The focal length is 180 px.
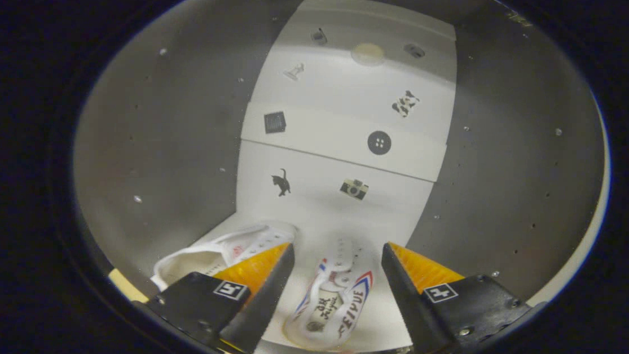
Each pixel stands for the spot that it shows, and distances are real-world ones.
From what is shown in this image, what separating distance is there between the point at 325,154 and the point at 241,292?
23.6cm

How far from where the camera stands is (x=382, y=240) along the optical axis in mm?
294

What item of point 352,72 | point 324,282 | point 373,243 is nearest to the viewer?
point 324,282

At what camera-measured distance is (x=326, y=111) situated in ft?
0.84

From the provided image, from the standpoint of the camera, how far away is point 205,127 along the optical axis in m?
0.19

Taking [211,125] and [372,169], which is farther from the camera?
[372,169]

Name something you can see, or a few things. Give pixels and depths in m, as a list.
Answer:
- cabinet floor [310,221]: 0.304 m

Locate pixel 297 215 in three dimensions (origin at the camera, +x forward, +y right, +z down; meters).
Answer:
(0.306, -0.031, 0.076)

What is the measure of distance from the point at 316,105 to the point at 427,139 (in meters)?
0.19

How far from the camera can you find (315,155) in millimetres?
275

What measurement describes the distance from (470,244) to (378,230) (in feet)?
0.56

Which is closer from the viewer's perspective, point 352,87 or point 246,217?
point 352,87

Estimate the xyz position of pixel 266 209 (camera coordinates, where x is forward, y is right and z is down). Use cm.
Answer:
(31.3, -8.7, 6.5)

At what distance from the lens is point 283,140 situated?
277mm

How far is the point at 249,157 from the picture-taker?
0.29 m

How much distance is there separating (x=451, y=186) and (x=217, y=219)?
14.66 inches

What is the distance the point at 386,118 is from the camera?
0.805 ft

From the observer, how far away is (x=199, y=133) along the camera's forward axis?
188mm
